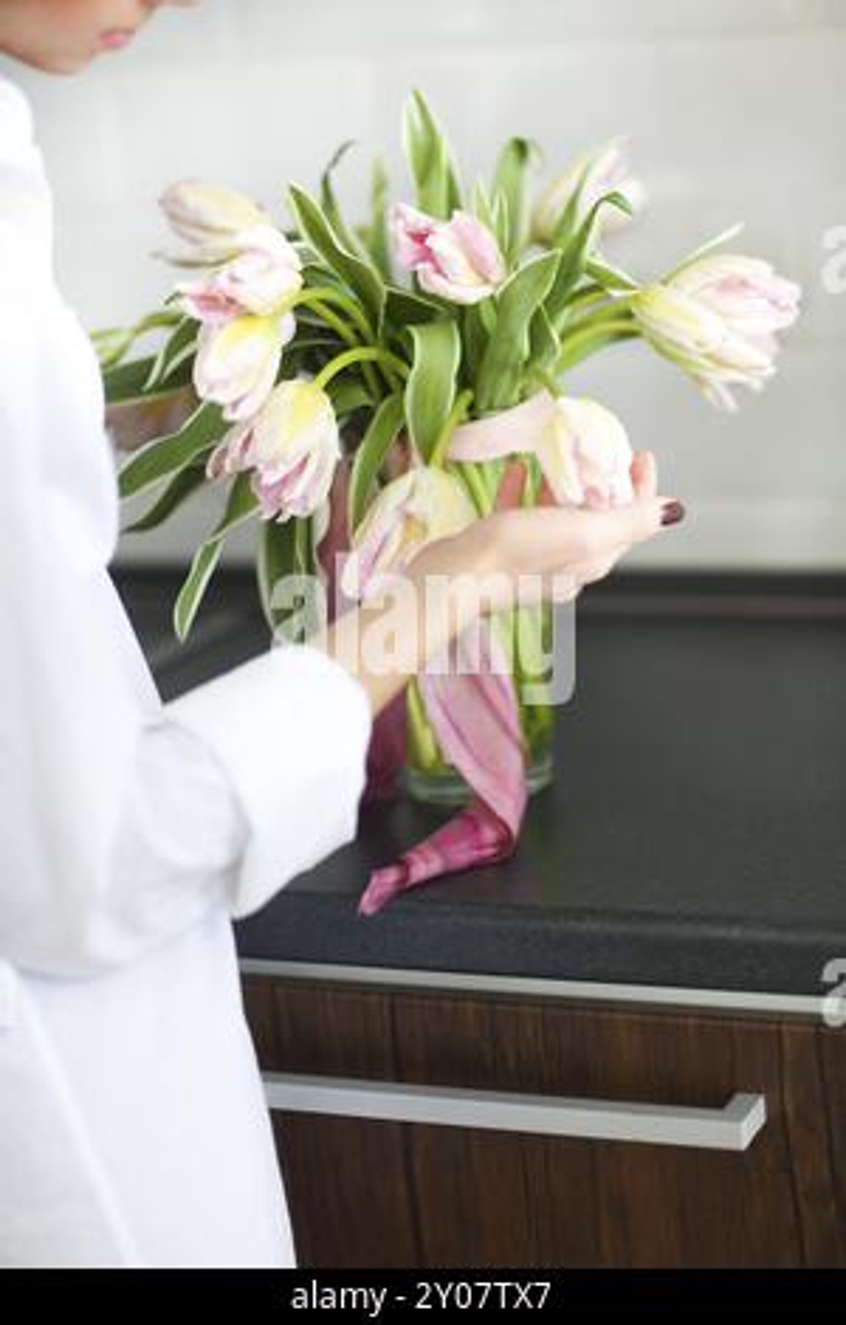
**I want to know how far the metal drawer handle near x=525, y=1114 is from the camera. No need to be exact.**
2.0m

**what's the real distance the metal drawer handle near x=525, y=1114 to the bouquet of tulips near x=418, y=393
No need to be exact.**
0.5m

**please estimate depth for the glass vase near x=528, y=703
No need to be exact.**
2.2m

**How far away from the viewer does the bouquet of tulips near x=418, y=393 sit? No need to be exact.**
2.1m

**What's the distance from my viewpoint to the shirt cuff near x=286, y=759? No need to be exact.**
1.7m

